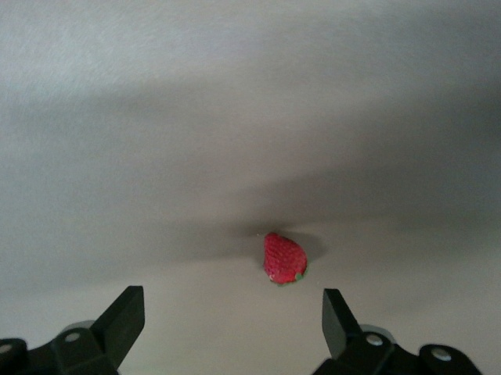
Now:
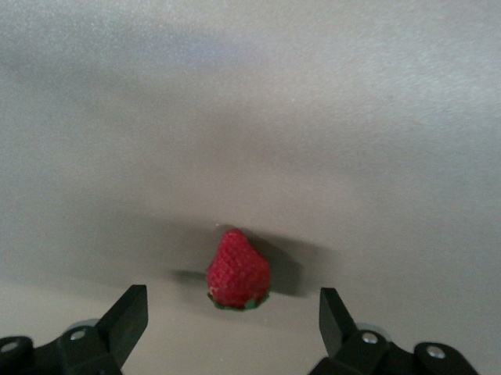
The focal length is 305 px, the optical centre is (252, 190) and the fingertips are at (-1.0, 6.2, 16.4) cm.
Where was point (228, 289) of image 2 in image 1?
[280, 273]
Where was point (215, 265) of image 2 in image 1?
[267, 261]
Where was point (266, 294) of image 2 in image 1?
[307, 266]
